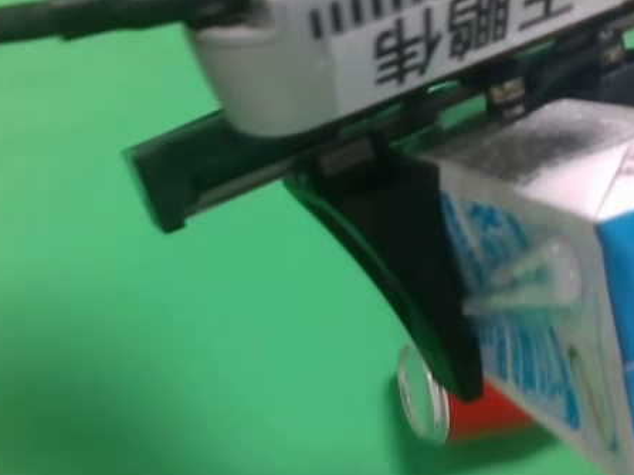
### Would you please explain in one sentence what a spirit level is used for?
A spirit level is used to check whether a surface is perfectly horizontal or vertical.

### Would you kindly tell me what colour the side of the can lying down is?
The side of the can is red.

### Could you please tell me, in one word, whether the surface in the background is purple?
Green

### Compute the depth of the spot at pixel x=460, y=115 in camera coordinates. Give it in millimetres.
199 millimeters

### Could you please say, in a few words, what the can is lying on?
On the green surface

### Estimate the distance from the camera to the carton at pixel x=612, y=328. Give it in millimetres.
148 millimeters

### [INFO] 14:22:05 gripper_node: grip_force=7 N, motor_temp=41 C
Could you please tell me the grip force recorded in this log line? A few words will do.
7 N

